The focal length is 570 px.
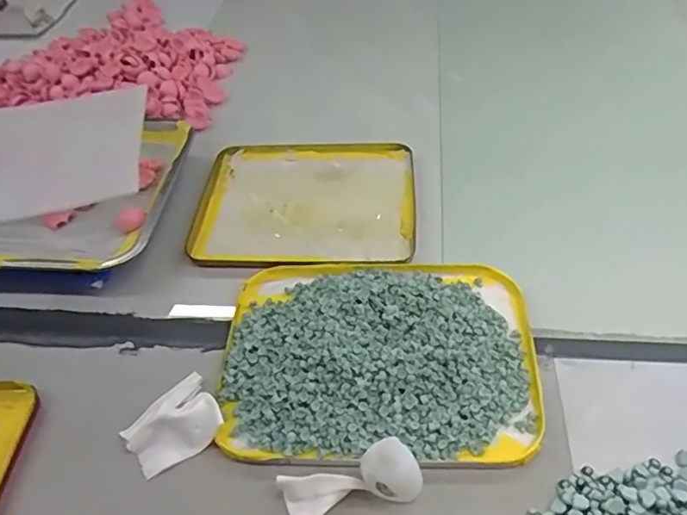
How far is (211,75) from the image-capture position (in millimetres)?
901

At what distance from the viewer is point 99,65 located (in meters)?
0.887

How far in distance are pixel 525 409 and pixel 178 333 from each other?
333 millimetres

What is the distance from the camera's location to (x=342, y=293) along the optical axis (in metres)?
0.551

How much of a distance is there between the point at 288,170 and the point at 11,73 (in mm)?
557

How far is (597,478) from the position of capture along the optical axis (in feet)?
1.410

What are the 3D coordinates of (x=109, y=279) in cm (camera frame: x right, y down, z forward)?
(-24.6, 2.3, 60.4)

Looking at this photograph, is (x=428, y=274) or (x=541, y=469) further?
(x=428, y=274)

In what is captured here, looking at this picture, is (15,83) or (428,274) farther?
(15,83)

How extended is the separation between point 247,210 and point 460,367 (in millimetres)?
317

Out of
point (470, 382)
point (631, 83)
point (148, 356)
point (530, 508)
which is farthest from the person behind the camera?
point (631, 83)

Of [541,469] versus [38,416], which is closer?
[541,469]

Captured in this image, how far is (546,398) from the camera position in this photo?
0.480 meters

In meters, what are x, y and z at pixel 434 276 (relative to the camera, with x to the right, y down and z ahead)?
(0.093, 0.020, 0.572)

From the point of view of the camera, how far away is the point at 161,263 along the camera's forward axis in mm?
625

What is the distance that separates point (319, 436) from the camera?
18.28 inches

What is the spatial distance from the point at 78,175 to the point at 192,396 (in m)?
0.379

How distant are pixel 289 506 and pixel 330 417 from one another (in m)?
0.075

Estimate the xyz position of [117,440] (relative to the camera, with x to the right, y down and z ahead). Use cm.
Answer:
(-19.2, 15.6, 48.6)

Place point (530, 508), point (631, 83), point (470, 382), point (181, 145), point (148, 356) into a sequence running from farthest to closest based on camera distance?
point (631, 83) > point (181, 145) > point (148, 356) > point (470, 382) > point (530, 508)

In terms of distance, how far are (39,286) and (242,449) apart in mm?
308

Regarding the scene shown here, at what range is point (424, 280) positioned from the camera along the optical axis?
558mm

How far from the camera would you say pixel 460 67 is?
88.3 centimetres
